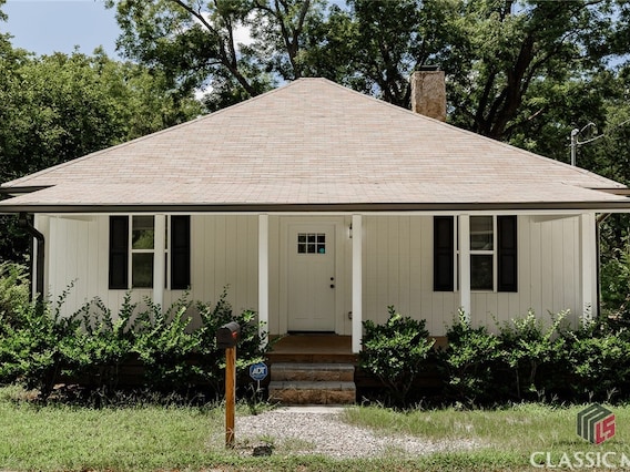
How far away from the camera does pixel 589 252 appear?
298 inches

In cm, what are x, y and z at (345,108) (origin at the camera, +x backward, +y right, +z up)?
(-1150, 67, 281)

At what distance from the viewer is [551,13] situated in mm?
18363

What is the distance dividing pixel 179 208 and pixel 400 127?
17.3 ft

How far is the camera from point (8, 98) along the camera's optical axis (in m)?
15.8

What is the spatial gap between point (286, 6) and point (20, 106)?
11.7 metres

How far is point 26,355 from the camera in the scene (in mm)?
6918

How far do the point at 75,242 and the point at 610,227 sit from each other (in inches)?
878

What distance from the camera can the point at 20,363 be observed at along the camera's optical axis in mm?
6909

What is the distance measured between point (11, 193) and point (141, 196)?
284 cm

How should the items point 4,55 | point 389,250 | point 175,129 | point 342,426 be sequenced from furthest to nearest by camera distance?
1. point 4,55
2. point 175,129
3. point 389,250
4. point 342,426

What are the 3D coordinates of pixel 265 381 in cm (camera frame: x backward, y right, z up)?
(-751, -71, -209)

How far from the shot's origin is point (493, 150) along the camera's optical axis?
9.96 m

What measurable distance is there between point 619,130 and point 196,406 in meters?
22.3

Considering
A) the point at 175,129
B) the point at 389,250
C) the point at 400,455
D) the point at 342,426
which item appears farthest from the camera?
the point at 175,129

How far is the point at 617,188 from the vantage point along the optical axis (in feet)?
28.3

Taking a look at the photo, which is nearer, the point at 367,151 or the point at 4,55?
the point at 367,151

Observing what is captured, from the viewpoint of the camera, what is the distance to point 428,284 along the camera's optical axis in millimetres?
8977

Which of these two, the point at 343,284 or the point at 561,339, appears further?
the point at 343,284

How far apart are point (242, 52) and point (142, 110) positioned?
6597 mm

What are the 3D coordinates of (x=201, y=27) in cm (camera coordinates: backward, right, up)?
(-2295, -498, 916)

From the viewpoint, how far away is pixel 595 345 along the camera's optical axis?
707 cm

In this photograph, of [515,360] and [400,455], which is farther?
[515,360]
